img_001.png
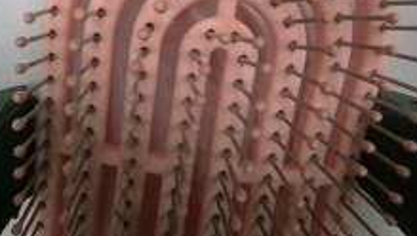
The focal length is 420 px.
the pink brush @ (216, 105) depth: 0.080 m
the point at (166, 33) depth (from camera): 0.074 m
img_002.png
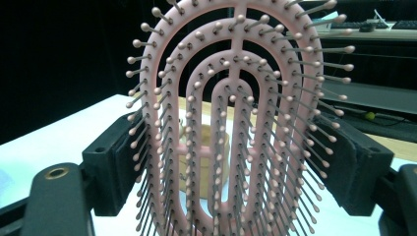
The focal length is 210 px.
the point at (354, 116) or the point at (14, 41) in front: The point at (14, 41)
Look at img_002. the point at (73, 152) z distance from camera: 0.390 m
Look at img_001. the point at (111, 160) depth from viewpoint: 0.079 m
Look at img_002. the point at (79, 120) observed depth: 0.505 m
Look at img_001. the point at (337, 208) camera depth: 0.089 m
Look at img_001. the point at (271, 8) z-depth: 0.075 m
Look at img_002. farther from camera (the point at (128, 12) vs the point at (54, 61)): The point at (128, 12)
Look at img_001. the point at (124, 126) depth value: 0.077 m
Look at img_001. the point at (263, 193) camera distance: 0.086 m
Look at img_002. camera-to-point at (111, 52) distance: 1.361 m
